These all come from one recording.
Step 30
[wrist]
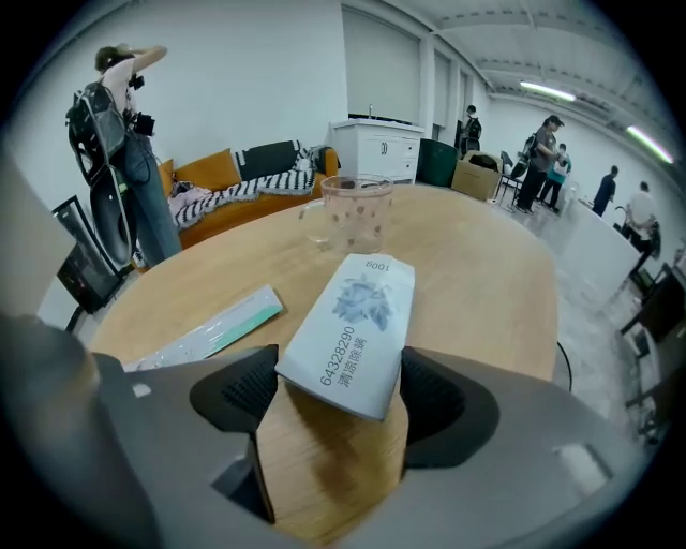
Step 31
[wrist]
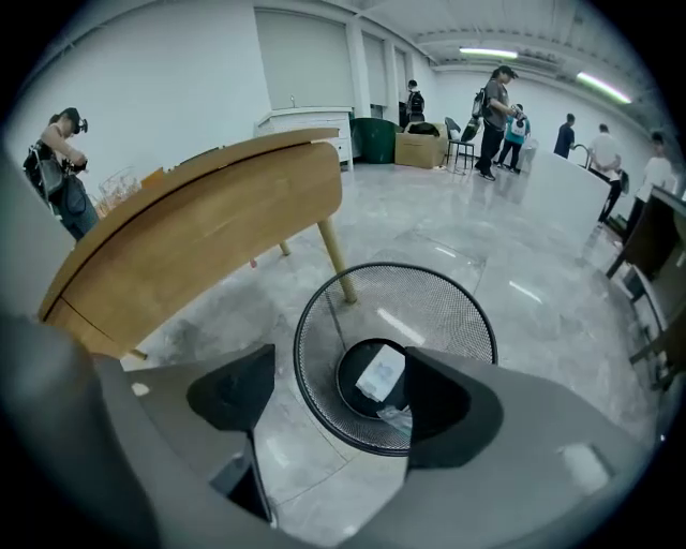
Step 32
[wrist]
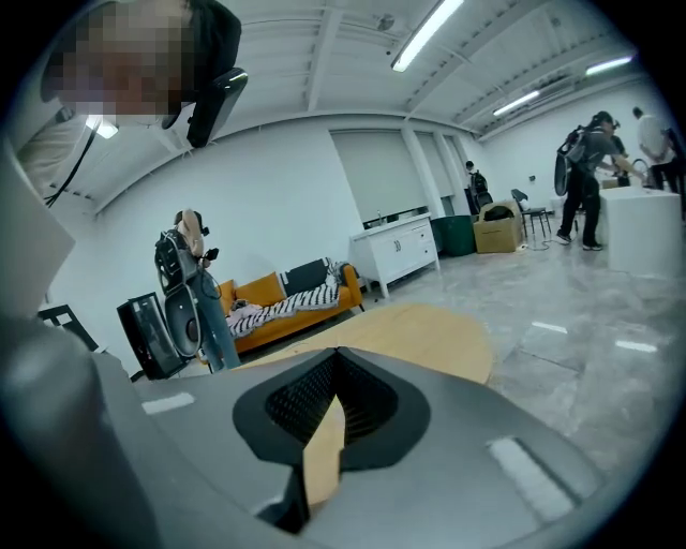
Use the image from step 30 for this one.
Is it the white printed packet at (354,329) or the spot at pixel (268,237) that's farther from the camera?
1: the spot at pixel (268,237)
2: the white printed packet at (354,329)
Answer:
1
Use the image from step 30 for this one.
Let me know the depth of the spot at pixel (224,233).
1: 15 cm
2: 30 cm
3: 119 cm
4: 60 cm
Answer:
2
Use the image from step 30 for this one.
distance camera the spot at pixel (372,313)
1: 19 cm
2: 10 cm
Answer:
2
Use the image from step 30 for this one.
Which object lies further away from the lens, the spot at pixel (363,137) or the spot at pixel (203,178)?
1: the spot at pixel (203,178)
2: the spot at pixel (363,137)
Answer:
2
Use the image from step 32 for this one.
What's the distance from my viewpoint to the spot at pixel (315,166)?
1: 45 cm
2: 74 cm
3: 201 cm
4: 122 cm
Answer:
3
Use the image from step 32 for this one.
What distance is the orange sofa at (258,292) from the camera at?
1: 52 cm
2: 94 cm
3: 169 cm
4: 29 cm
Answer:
3
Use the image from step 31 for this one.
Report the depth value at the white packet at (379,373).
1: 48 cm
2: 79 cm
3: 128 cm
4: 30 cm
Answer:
4
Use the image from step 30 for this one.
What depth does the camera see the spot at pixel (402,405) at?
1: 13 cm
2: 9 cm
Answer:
2
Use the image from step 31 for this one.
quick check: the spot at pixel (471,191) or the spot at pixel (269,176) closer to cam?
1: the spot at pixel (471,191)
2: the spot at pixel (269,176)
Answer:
2
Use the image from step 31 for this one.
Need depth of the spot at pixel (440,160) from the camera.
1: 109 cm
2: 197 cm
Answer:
2
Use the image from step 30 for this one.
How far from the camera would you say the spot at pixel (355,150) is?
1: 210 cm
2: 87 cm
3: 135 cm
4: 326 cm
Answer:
3
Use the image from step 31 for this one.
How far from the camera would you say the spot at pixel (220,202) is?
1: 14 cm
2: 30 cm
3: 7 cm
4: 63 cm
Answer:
1
